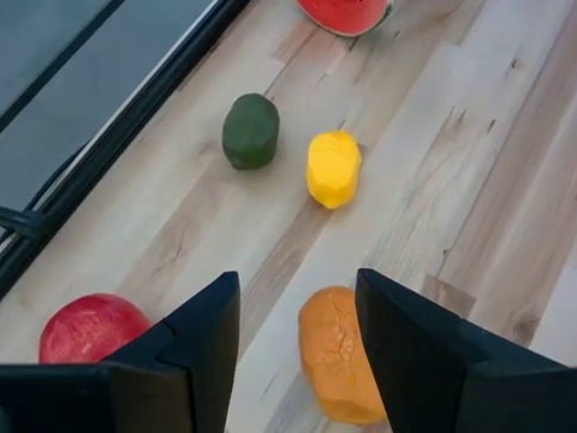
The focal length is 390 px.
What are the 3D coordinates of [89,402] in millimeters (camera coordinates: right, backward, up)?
(-19, -35, -17)

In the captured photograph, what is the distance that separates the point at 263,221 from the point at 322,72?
0.18 metres

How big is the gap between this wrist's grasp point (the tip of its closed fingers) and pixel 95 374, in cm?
7.8

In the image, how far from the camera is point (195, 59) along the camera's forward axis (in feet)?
1.45

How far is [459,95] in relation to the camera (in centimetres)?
38.8

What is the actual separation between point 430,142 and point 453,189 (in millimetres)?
51

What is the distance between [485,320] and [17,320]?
1.320ft

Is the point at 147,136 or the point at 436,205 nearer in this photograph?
the point at 436,205

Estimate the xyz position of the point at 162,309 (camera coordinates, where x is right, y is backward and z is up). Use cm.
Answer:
(-11.0, -33.2, -8.2)

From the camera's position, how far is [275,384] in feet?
0.98

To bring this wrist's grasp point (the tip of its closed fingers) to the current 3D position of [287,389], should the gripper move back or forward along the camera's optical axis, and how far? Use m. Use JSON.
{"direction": "forward", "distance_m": 0.188}

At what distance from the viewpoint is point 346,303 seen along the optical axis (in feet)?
0.89

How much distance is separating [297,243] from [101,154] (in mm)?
225

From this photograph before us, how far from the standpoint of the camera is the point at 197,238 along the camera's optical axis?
0.36 meters

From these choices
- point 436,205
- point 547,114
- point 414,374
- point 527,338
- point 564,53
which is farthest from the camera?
point 564,53

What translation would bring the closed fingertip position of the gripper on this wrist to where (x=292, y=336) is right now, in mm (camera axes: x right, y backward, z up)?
(1, -203, -76)

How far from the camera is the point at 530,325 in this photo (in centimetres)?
29.9

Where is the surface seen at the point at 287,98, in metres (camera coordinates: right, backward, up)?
(-0.001, -0.410, 0.124)

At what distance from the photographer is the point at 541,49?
1.310 ft

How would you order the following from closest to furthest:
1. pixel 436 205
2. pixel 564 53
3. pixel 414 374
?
pixel 414 374, pixel 436 205, pixel 564 53

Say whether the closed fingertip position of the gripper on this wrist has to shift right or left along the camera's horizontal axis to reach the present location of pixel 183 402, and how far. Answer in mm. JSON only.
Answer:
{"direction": "left", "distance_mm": 18}

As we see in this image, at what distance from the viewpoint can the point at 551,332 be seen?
11.65 inches

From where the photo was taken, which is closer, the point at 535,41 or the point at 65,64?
the point at 535,41

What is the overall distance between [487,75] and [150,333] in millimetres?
425

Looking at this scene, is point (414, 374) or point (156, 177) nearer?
point (414, 374)

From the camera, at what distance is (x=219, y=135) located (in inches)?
15.75

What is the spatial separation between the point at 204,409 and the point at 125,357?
0.02 m
